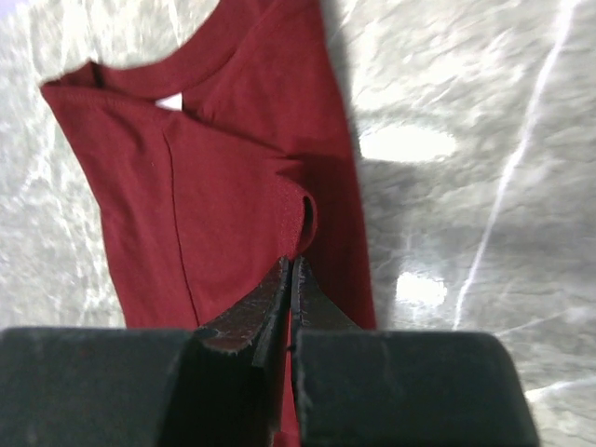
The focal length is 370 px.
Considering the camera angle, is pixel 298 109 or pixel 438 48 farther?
pixel 298 109

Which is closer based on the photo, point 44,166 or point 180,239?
point 180,239

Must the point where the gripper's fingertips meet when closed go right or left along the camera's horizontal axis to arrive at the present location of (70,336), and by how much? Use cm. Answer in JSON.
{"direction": "left", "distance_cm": 1.7}

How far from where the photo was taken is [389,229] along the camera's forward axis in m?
0.184

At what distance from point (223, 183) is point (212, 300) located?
0.085 metres

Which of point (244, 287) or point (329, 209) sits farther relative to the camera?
point (244, 287)

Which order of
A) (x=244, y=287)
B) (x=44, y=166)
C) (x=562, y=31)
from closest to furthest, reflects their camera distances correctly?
(x=562, y=31), (x=244, y=287), (x=44, y=166)

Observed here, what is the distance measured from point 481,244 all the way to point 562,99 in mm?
65

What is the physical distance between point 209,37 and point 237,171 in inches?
3.12

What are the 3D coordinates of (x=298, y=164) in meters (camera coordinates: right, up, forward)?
(-0.004, 0.030, 0.190)

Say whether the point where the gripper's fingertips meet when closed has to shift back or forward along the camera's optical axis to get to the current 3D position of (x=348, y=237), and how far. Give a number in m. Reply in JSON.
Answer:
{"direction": "forward", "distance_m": 0.041}

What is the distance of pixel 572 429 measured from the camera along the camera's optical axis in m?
0.158

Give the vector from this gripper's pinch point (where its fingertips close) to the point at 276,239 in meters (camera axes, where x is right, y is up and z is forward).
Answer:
(-0.012, 0.008, 0.065)

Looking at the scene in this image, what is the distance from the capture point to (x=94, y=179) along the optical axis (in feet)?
0.959

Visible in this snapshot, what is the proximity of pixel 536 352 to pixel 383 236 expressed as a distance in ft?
0.277

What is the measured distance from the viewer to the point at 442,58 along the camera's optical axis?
155 millimetres

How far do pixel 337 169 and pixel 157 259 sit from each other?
0.172m

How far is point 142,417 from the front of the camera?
2.9 centimetres

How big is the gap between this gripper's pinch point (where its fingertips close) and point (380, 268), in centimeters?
6.2

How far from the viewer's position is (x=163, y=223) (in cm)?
26.7

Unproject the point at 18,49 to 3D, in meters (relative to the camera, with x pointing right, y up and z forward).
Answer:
(-0.276, 0.165, 0.349)

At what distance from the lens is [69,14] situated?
29.2cm

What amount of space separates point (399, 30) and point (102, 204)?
0.256 m

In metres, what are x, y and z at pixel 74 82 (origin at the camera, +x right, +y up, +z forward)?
(-0.172, 0.103, 0.269)

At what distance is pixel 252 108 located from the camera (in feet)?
0.655

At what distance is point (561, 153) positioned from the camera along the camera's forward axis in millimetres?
140

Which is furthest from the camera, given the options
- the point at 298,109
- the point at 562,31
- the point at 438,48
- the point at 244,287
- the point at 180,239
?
the point at 180,239
